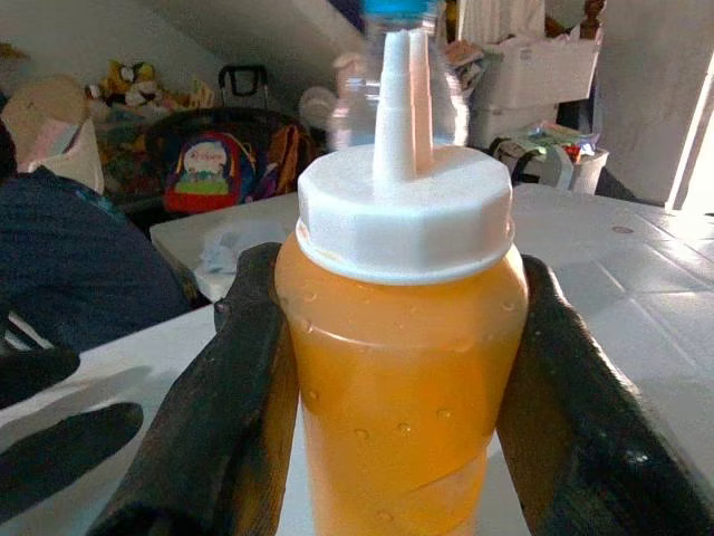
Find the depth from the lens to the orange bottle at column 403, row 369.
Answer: 6.4 cm
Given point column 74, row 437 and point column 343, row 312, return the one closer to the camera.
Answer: point column 343, row 312
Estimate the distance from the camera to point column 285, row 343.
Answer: 6.6 cm
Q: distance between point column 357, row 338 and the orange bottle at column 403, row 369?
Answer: 0.8 cm
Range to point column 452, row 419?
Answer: 7.1 cm
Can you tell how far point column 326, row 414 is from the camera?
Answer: 7.7 cm
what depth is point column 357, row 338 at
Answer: 6.4 cm
